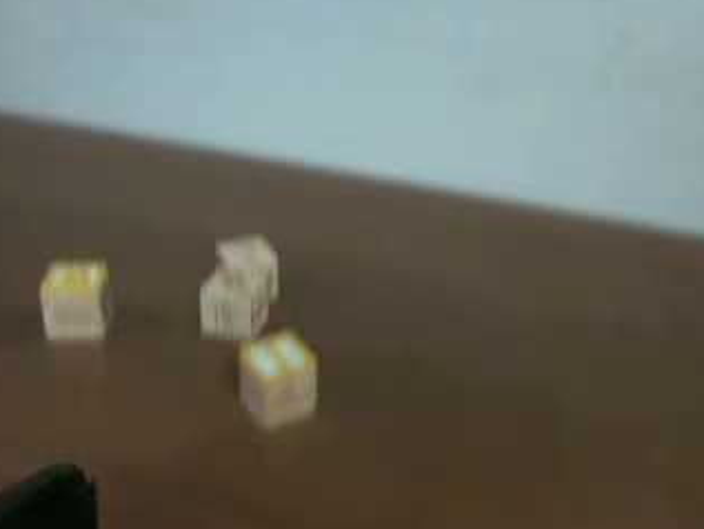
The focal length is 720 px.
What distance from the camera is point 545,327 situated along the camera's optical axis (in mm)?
463

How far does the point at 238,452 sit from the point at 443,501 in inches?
3.97

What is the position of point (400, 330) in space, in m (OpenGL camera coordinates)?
(0.032, -0.041, -0.456)

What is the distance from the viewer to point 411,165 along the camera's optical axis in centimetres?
65.1

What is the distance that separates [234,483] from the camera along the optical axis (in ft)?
1.12

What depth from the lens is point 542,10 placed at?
554mm

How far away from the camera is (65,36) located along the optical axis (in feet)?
2.29

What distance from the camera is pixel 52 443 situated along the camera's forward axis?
0.36 m

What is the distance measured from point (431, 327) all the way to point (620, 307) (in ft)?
0.46

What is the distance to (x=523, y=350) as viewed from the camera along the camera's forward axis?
0.44 metres

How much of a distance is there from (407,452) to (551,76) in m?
0.35

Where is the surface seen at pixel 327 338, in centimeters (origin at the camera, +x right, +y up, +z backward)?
(-1.3, -4.5, -44.3)

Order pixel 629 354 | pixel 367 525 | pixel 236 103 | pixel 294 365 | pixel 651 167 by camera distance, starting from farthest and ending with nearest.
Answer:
pixel 236 103 > pixel 651 167 > pixel 629 354 > pixel 294 365 > pixel 367 525

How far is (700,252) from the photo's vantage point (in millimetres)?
573

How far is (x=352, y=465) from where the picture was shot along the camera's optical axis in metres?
0.35

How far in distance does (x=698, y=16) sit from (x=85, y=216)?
0.49m

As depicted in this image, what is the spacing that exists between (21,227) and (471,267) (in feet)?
1.07

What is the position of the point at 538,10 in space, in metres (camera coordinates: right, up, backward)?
(0.149, 0.203, -0.555)

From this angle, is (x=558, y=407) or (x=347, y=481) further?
(x=558, y=407)

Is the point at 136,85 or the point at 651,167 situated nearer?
the point at 651,167

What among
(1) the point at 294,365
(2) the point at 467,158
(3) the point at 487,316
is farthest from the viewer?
(2) the point at 467,158

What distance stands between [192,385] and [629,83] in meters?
0.41

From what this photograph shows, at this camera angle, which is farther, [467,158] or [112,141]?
[112,141]
